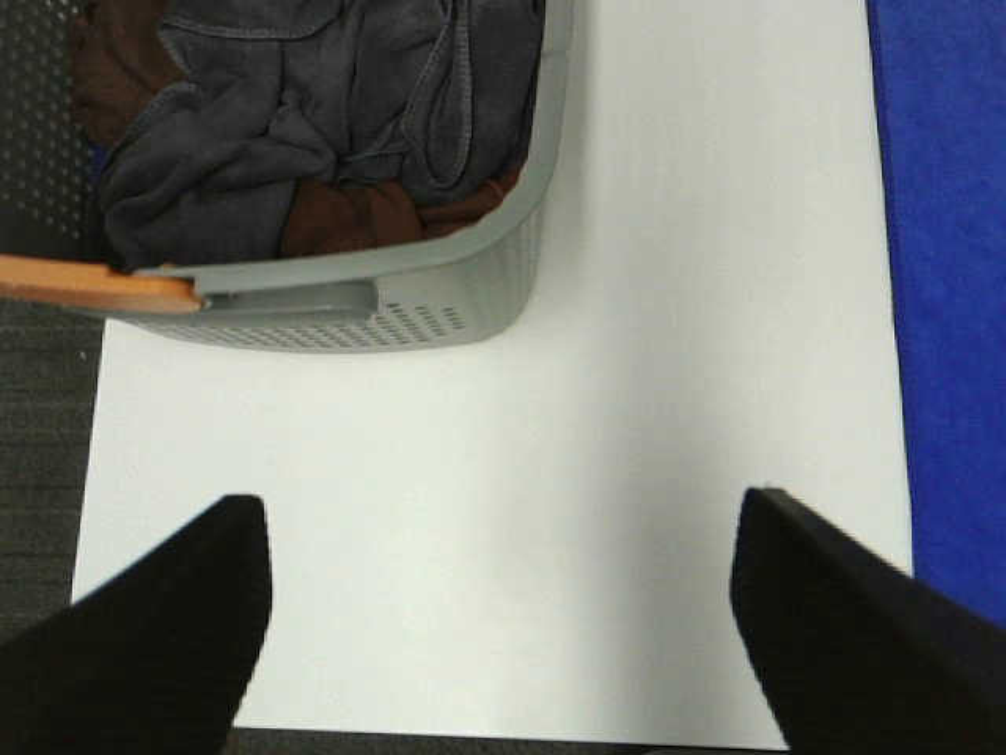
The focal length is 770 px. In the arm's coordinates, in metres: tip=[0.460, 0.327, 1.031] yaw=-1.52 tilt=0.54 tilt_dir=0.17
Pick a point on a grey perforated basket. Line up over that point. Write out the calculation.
Grey perforated basket: at (455, 291)
Where the gripper would land: (525, 498)
Offset right in the picture ≈ -0.026 m
Offset up in the picture ≈ 0.080 m
Picture right, in the arm's axes = (cos(yaw), sin(yaw)) = (cos(-1.52), sin(-1.52)) = (0.051, -0.999)
Picture up, in the arm's axes = (-sin(yaw), cos(yaw)) = (0.999, 0.051)
Move = offset right * picture right + offset up * picture up = -0.026 * (0.051, -0.999) + 0.080 * (0.999, 0.051) = (0.079, 0.030) m
New position = tip + move = (0.460, 0.327) + (0.079, 0.030) = (0.539, 0.357) m
Distance to move = sqrt(0.079^2 + 0.030^2) = 0.085 m
Lined up before the move (within 0.02 m)? 0.085 >= 0.02, so no
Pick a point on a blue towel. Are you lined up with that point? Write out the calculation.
Blue towel: at (950, 282)
Where the gripper would land: (525, 498)
Offset right in the picture ≈ 0.225 m
Offset up in the picture ≈ 0.118 m
Picture right, in the arm's axes = (cos(yaw), sin(yaw)) = (cos(-1.52), sin(-1.52)) = (0.051, -0.999)
Picture up, in the arm's axes = (-sin(yaw), cos(yaw)) = (0.999, 0.051)
Move = offset right * picture right + offset up * picture up = 0.225 * (0.051, -0.999) + 0.118 * (0.999, 0.051) = (0.129, -0.219) m
New position = tip + move = (0.460, 0.327) + (0.129, -0.219) = (0.589, 0.108) m
Distance to move = sqrt(0.129^2 + (-0.219)^2) = 0.254 m
Lined up (within 0.02 m)? 0.254 >= 0.02, so no
